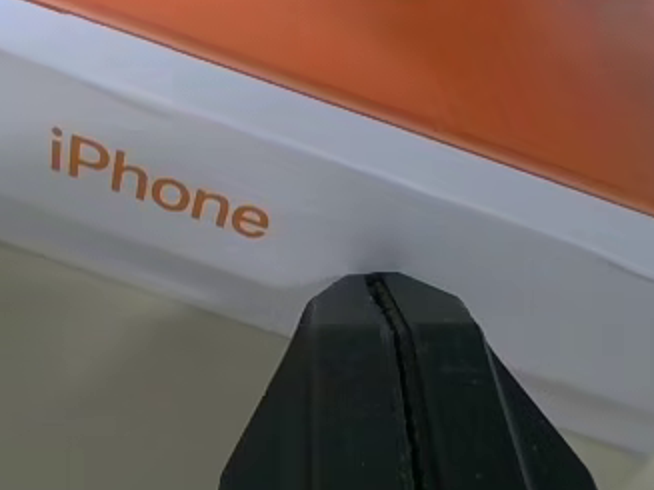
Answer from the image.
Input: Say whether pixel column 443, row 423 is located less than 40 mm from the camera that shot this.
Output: No.
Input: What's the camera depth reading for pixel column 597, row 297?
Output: 95 mm.
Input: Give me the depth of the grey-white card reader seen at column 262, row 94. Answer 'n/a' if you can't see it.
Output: n/a
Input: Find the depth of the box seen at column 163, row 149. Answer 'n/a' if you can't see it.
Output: 89 mm.
